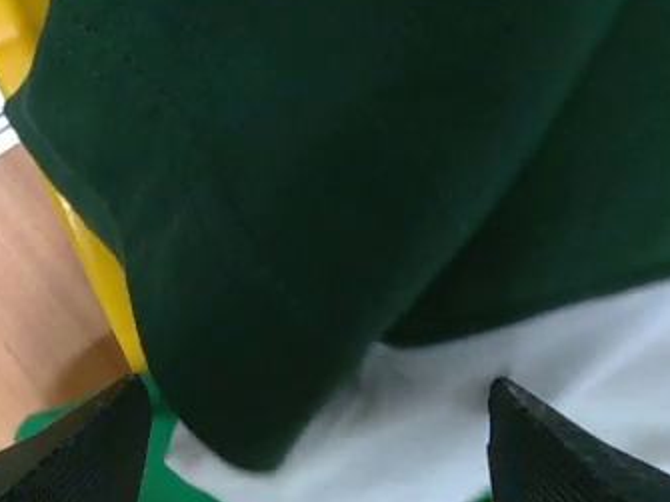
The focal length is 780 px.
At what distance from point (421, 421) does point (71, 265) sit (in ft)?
0.460

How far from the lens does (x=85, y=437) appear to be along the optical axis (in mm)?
111

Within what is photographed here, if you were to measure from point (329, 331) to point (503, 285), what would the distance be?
2.9cm

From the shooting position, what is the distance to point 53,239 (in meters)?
0.241

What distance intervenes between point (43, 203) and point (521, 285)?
0.549 ft

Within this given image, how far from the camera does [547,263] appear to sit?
0.121 metres

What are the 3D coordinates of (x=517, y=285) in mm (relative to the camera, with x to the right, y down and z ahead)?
(29, 5, 123)

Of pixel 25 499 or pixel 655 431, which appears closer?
pixel 25 499

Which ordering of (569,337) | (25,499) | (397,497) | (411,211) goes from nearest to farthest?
1. (25,499)
2. (411,211)
3. (569,337)
4. (397,497)

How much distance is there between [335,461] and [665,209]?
0.077 meters

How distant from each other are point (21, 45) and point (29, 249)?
0.278ft

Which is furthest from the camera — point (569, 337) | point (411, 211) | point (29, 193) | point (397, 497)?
point (29, 193)

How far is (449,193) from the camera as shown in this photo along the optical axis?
0.357ft

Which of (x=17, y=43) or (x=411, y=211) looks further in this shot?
(x=17, y=43)

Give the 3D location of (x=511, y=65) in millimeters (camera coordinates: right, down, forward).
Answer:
(23, -24, 105)

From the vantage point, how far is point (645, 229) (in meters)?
0.118

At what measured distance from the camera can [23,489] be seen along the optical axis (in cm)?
9.0

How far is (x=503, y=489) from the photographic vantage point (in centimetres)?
13.4

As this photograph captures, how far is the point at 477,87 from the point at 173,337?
62 mm

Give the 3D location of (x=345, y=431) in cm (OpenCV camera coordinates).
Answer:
(0.2, 3.4, 14.8)

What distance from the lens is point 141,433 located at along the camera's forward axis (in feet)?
0.459

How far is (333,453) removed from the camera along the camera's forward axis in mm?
151
